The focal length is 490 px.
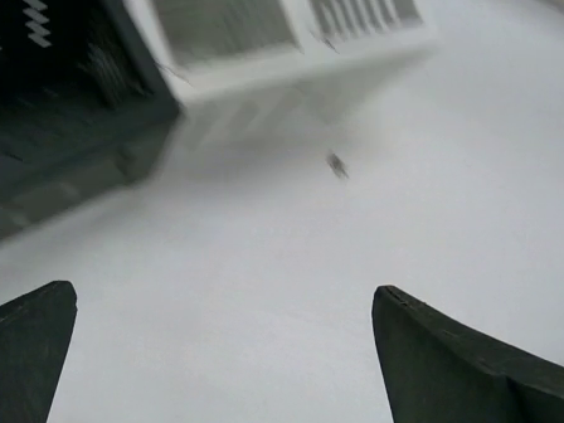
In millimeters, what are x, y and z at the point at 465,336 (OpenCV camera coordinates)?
(37, 26, 102)

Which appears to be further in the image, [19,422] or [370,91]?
[370,91]

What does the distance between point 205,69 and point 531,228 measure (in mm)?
386

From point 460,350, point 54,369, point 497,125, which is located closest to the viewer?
point 460,350

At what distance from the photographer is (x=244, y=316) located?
37.5cm

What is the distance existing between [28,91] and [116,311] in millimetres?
160

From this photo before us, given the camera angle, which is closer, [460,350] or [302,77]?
[460,350]

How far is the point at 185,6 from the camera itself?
1.042ft

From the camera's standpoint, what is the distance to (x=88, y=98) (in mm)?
343

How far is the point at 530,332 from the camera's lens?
0.478m

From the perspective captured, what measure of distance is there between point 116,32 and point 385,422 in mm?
350

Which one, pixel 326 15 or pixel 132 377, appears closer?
pixel 132 377

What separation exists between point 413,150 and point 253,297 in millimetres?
207

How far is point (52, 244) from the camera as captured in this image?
331 millimetres

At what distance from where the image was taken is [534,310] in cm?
48.5

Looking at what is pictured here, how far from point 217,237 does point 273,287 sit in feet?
0.197

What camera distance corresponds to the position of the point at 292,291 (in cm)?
39.4

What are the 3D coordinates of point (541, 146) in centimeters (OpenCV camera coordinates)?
(26.6, -6.6, 53.0)

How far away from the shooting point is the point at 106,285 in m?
0.340

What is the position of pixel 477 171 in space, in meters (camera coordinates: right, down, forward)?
(0.187, -0.037, 0.491)

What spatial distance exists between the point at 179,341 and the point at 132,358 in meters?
0.035

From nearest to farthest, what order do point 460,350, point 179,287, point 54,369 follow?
point 460,350 → point 54,369 → point 179,287

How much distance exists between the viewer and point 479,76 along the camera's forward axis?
514 mm
